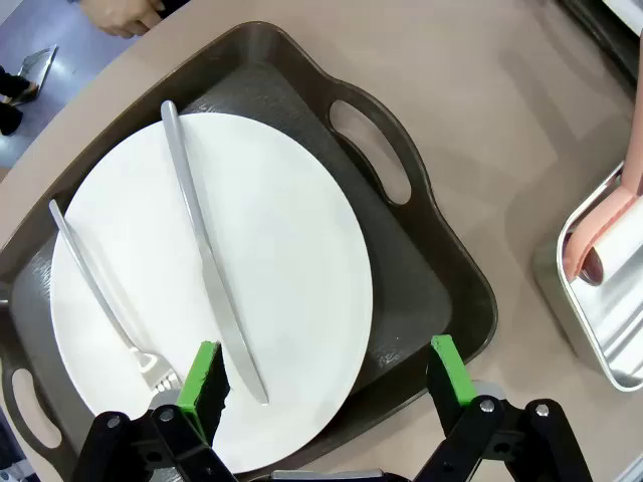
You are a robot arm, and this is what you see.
**how far away is the knife at 205,260 from point 608,272
Use centimeters.**
approx. 26.6cm

**Which is at a greater distance from the camera, point 608,272 or point 453,73?**
point 453,73

**Could you estimate how far the knife at 205,260 is from the camera? Use centimeters.**
approx. 23.9cm

**Give me the range from the camera to point 514,274. Use centimeters.**
approx. 22.7cm

**Estimate depth: point 569,171. Use centimeters.**
approx. 22.9cm

